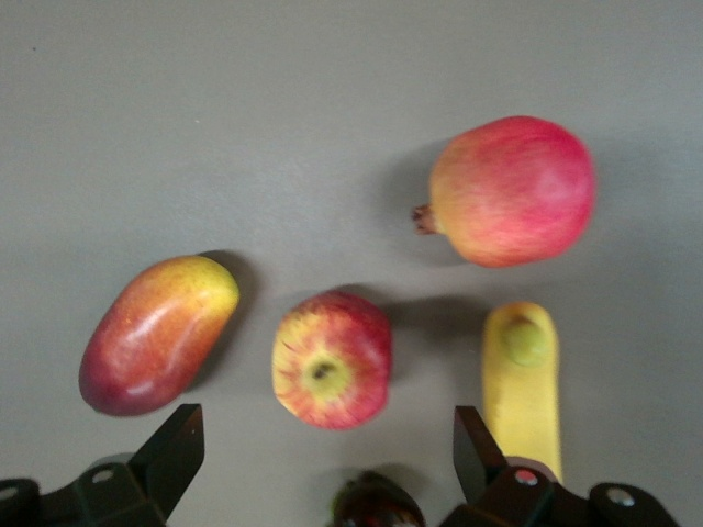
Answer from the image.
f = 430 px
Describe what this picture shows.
Several pieces of fruit, including an apple and a pomegranate, lie on a plain grey surface, with black gripper fingers at the bottom edge.
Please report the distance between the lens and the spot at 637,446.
26.1 cm or so.
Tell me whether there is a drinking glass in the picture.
No, there is no drinking glass in the picture.
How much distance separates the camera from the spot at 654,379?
I'd estimate 25.4 cm.
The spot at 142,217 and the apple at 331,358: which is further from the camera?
The spot at 142,217, I'd say.
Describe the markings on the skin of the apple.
Red and yellow streaks
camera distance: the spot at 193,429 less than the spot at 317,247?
yes
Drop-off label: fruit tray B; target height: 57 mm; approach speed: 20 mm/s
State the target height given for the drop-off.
The target height is 57 mm.
